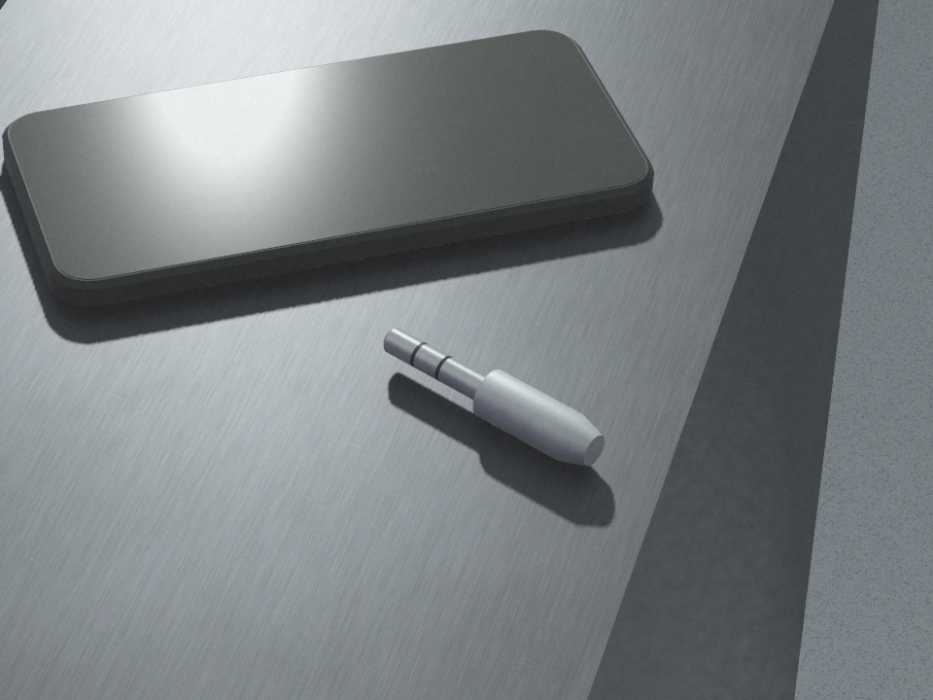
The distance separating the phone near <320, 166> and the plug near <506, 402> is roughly 10.2 centimeters.
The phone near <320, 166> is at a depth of 82.3 centimeters.
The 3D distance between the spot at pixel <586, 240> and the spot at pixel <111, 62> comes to 14.2 centimeters.
